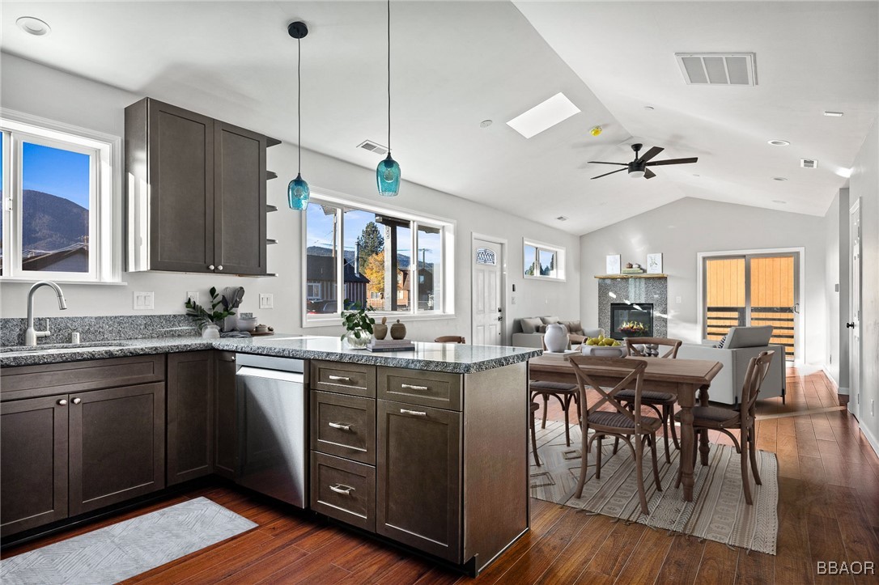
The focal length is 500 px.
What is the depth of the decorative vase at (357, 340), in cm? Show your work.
Edges: (343, 339), (371, 339)
Physical size ~ 14.8 cm
Apparent size = 371 - 343 = 28 px
Depth = focal length * physical size / apparent size = 500 * 14.8 / 28 = 264.3 cm
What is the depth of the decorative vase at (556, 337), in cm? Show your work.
Edges: (556, 322), (556, 352)
Physical size ~ 23.2 cm
Apparent size = 352 - 322 = 30 px
Depth = focal length * physical size / apparent size = 500 * 23.2 / 30 = 386.7 cm
